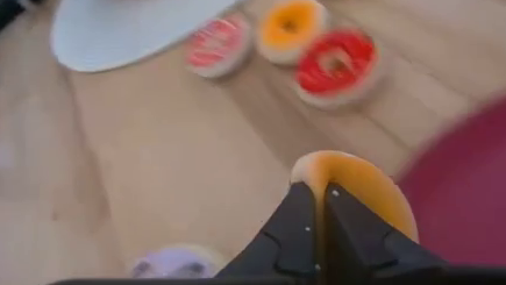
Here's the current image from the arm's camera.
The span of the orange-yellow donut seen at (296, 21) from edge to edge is 0.05 metres.
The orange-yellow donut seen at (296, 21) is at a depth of 0.23 metres.
